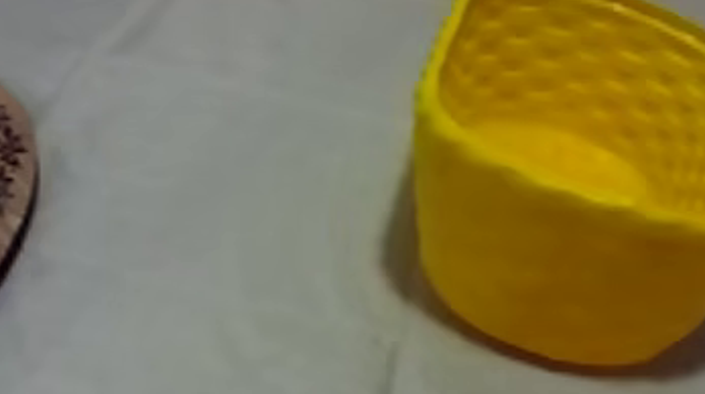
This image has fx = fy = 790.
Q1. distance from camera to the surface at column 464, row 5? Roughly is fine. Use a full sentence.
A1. In camera coordinates, the surface at column 464, row 5 has a depth of 15 in.

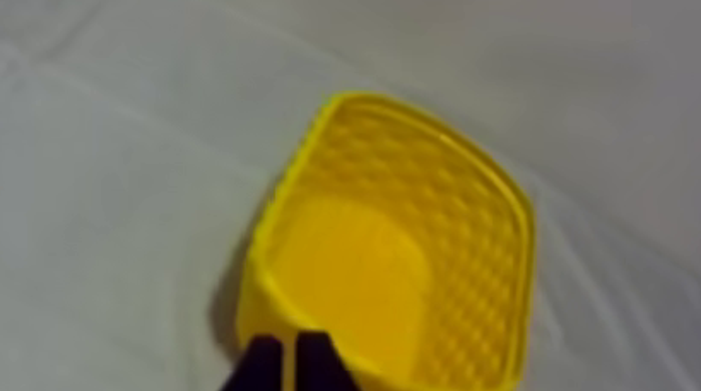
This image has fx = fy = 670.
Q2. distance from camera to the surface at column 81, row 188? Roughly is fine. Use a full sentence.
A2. In camera coordinates, the surface at column 81, row 188 has a depth of 17 in.

